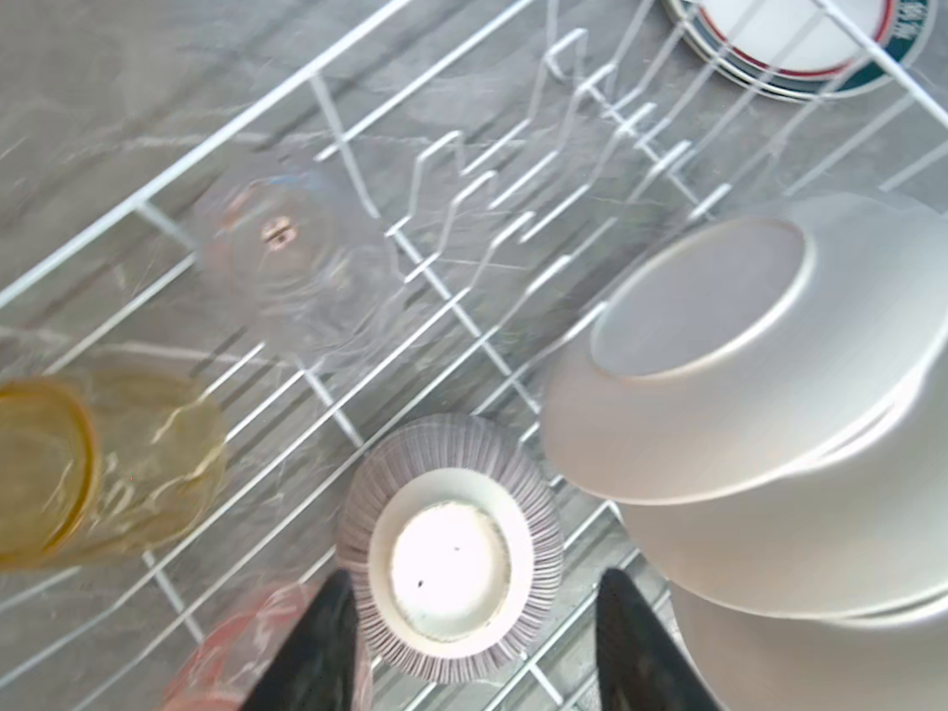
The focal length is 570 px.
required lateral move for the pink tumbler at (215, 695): Left
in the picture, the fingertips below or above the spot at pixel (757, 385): Below
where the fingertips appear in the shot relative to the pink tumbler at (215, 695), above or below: Above
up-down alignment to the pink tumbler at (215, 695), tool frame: Down: 4.5in
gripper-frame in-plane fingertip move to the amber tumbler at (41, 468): Left: 6.0in / down: 2.3in
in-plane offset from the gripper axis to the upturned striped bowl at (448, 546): Left: 0.4in / down: 4.1in
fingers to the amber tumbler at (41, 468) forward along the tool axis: 3.6in
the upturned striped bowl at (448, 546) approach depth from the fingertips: 3.9in
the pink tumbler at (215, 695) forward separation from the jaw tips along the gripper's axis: 2.0in
